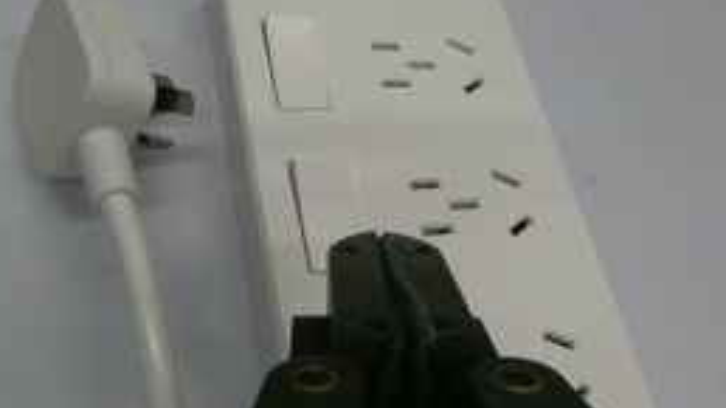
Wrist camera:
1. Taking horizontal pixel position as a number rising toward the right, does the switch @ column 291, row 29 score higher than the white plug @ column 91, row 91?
yes
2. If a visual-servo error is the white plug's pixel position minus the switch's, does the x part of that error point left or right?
left
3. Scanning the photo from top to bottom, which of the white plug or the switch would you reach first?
the switch
